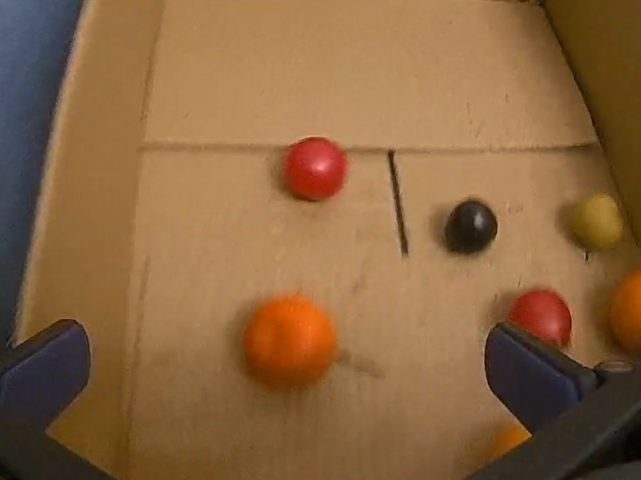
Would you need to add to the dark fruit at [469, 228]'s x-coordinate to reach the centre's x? no
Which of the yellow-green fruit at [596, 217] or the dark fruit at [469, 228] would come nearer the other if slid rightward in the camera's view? the dark fruit
